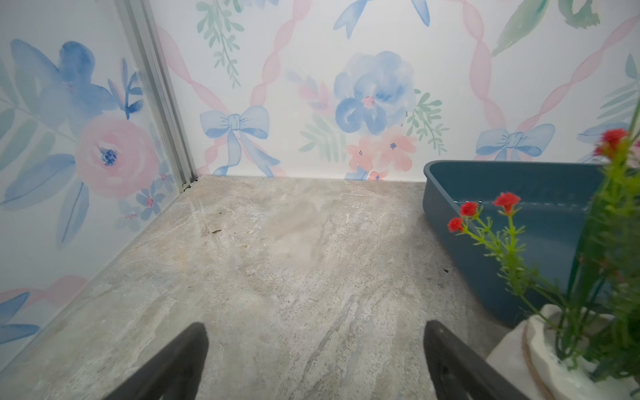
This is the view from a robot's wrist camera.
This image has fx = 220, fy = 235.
Question: Forward distance along the gripper's pointing direction, fingertips to the potted gypsophila @ 570,353? Tell me briefly.
Answer: Approximately 1.8 cm.

Question: left or right of the jaws: the potted gypsophila @ 570,353
Tell me briefly.
Answer: Pretty sure it's right.

